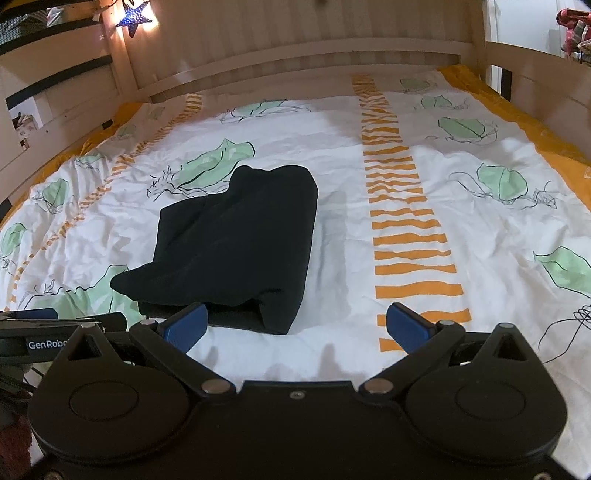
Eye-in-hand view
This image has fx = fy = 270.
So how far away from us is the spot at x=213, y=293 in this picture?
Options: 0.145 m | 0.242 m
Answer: 0.242 m
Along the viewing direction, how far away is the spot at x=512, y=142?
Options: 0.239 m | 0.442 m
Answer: 0.442 m
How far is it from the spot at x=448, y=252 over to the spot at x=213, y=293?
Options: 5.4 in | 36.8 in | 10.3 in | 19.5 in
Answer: 10.3 in
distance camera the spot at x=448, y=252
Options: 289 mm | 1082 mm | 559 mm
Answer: 289 mm
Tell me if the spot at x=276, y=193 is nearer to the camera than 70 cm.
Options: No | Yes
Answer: Yes
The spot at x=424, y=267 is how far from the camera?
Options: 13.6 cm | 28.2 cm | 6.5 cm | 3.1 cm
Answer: 28.2 cm
